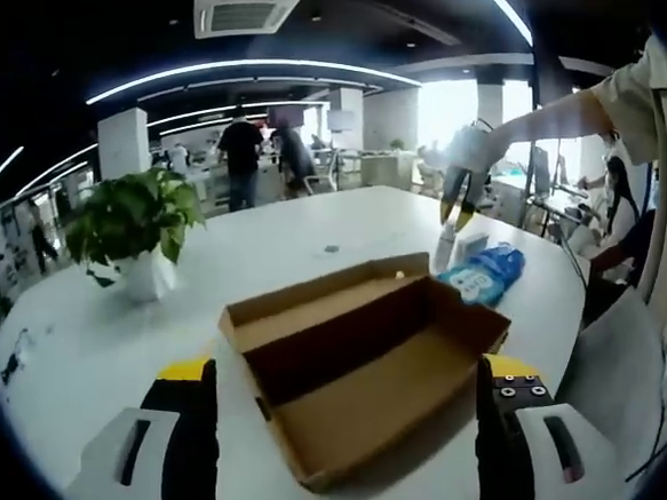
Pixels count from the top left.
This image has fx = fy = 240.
Prompt: Work out how far the point at (521, 277) is from the camera's viewpoint. [millimeters] No need to be exact.
Response: 465 mm

Prompt: the bottle at (444, 246) vs the point at (532, 199), which is further away
Response: the point at (532, 199)

Prompt: hey which is further back, the point at (431, 351) or the point at (317, 405)
Response: the point at (431, 351)

Prompt: How much is the distance from the box at (362, 365) to the bottle at (444, 246)? [millimeters] No need to be exact.
Response: 293 mm

Prompt: Which has more distance from the camera: the point at (318, 128) or the point at (401, 284)?
Response: the point at (318, 128)

Prompt: Depth of the box at (362, 365) from the viewer? [millimeters] No need to be exact.
Response: 309 mm

